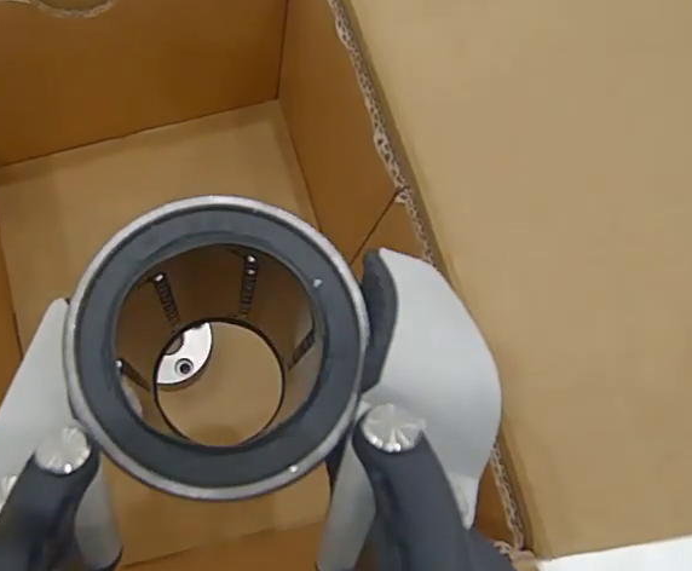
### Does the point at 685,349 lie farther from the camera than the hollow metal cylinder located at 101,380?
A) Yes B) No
A)

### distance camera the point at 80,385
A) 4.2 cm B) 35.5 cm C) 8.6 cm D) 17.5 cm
C)

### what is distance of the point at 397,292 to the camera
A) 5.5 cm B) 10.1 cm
B)

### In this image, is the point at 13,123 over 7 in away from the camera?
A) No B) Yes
B)

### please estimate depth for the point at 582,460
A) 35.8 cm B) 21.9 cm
B)

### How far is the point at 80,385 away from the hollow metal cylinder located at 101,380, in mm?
3 mm

